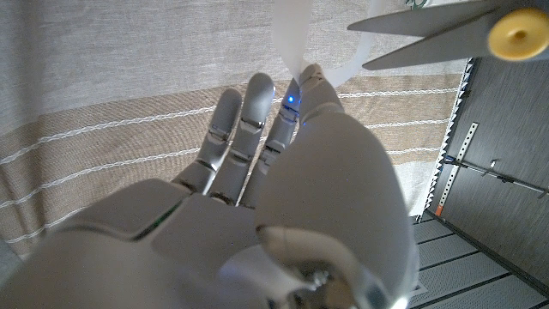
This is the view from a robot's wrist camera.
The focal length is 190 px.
Q1. Give me the depth of the spot at (58,221). In metres, please. Just the number.
A1. 0.59

Q2. Depth to the spot at (502,136), please. In metres, please. Just the number.
A2. 1.43

Q3. Of the spot at (466,145) and the spot at (501,120), which has the smaller depth?
A3. spot at (501,120)

Q4. How much distance separates the camera from the spot at (450,275) (metres)? Just the number.
A4. 1.49

Q5. What distance separates the spot at (176,118) from the camera (metres)? Just the number.
A5. 0.57

Q6. Estimate the distance between the camera and the spot at (120,94). In metres, please. Just the number.
A6. 0.51

